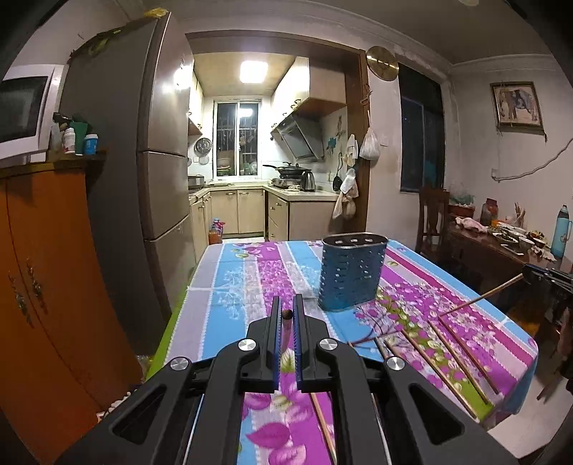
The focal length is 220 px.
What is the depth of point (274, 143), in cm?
344.1
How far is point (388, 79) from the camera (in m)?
1.390
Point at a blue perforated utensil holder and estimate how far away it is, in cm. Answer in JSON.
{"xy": [353, 259], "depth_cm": 40.6}
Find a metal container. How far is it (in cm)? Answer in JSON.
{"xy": [196, 181], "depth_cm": 281.2}
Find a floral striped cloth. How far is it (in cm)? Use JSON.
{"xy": [233, 286], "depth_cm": 52.8}
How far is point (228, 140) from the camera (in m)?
3.342
